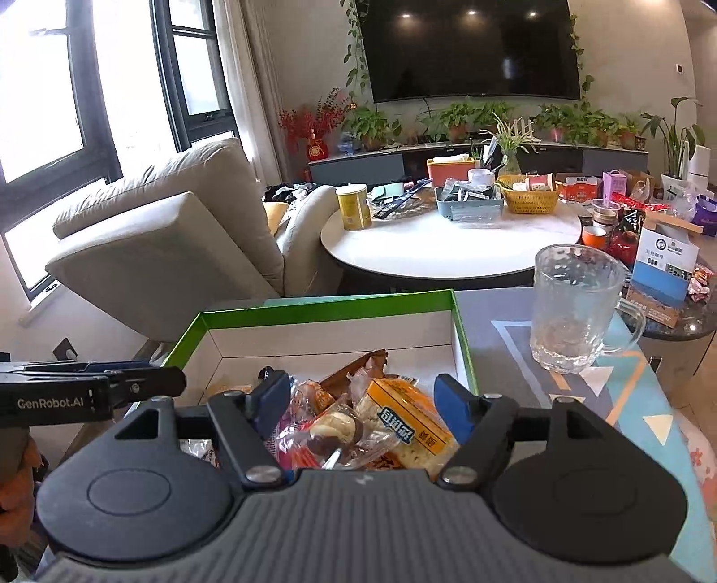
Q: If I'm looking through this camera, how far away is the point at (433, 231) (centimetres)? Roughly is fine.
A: 80 cm
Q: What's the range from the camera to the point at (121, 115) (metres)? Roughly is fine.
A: 1.07 m
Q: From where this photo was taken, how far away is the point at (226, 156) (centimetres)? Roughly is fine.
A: 52 cm
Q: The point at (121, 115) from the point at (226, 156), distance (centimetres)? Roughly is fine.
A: 121 cm
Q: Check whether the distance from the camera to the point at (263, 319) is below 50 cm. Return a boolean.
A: true
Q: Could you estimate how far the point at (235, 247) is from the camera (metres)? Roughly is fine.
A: 0.60 m
